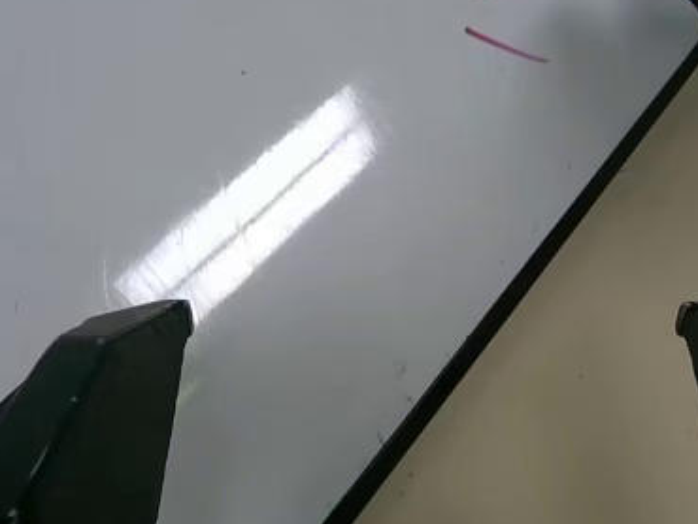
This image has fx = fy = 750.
Question: How far back from the lens is point (478,340) (inches)? Just the number.
Answer: 6

Question: In three-dimensional space, how far apart are point (223,34) and point (446,400) (inches)? Just the number.
Answer: 4

Question: How far does point (55,249) lie from the point of view of this shot (inches)? Just the number.
Answer: 6

Question: depth of point (465,180)
(Unit: inches) Just the number.
Answer: 7

Question: Quick one: depth of point (446,400) (inches)? Just the number.
Answer: 6

